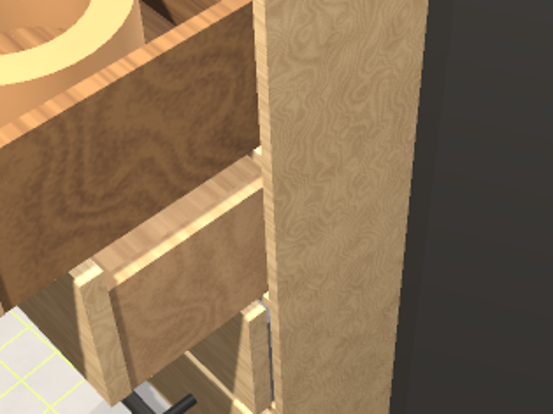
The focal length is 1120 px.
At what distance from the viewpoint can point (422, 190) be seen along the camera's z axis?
440mm

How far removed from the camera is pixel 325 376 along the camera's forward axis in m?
0.642

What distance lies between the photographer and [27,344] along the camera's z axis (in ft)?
2.653

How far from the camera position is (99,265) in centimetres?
47.7

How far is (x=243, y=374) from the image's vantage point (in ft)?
2.006

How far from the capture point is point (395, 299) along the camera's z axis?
0.648 meters

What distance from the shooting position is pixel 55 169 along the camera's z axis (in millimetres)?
402
